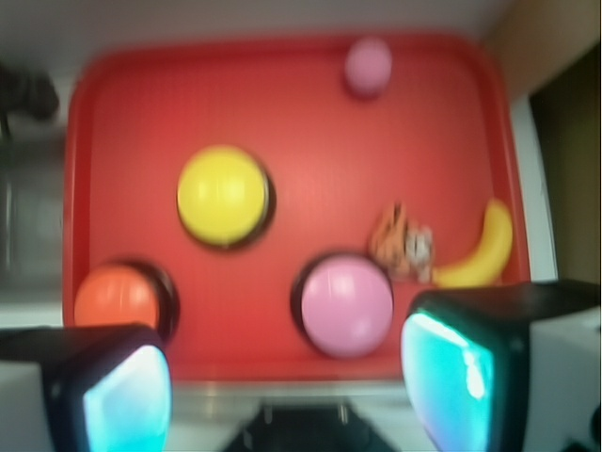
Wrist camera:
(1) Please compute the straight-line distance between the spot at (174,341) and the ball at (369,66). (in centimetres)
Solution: 29.7 cm
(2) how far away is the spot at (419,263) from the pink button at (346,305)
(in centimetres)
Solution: 7.1 cm
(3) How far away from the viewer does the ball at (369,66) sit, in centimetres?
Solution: 27.1 cm
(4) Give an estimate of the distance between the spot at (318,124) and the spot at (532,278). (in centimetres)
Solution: 25.2 cm
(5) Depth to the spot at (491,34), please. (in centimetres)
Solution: 28.2 cm
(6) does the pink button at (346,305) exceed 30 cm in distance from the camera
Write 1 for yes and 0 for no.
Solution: 0
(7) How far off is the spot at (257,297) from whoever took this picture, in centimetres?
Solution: 27.3 cm
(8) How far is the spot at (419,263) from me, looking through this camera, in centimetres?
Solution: 25.2 cm
